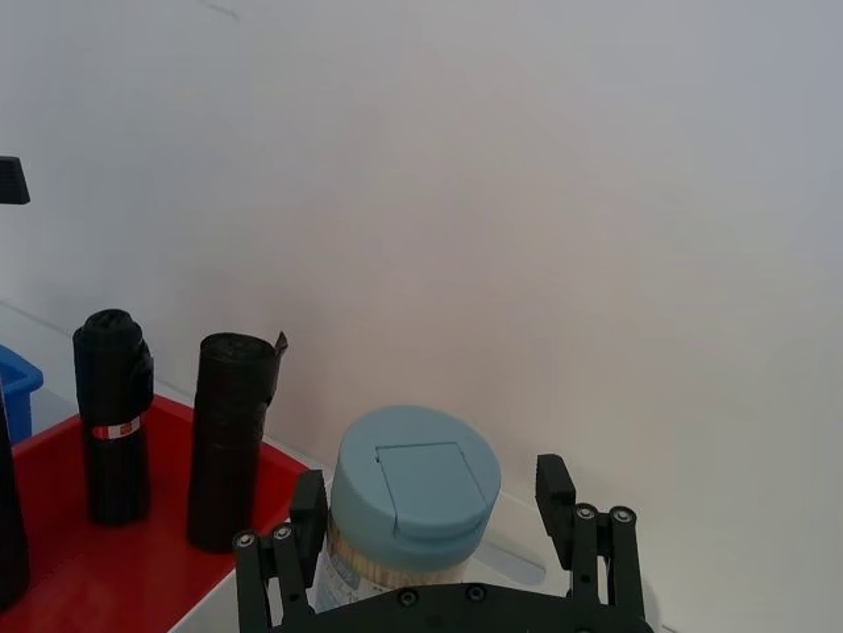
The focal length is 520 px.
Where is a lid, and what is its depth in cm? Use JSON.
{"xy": [416, 480], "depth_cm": 15.0}
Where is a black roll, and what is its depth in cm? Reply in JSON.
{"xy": [239, 363], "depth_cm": 31.2}
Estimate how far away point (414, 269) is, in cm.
39.1
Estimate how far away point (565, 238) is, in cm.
34.1
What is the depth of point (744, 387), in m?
0.328
